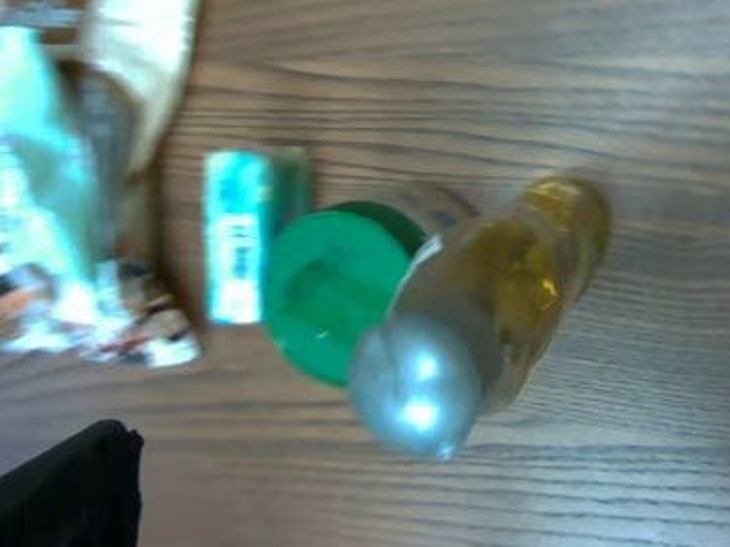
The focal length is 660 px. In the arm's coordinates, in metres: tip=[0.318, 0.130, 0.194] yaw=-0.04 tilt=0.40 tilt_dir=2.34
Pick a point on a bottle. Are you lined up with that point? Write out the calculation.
Bottle: at (509, 282)
Spot straight below the gripper: (590, 249)
Gap right in the image ≈ -0.011 m
Gap up in the image ≈ 0.007 m (measured in the arm's xy plane; from this camera angle, the point appears below the landing spot)
Image right, in the arm's axes = (cos(yaw), sin(yaw)) = (cos(-0.04), sin(-0.04)) = (0.999, -0.040)
Image up, in the arm's axes = (-sin(yaw), cos(yaw)) = (0.040, 0.999)
Move = gap right × image right + gap up × image up = -0.011 × (0.999, -0.040) + 0.007 × (0.040, 0.999) = (-0.011, 0.007) m
Goal = tip + move = (0.318, 0.130) + (-0.011, 0.007) = (0.307, 0.137) m
Distance to move = √((-0.011)² + 0.007²) = 0.013 m
Lined up (within 0.02 m)? 0.013 < 0.02, so yes
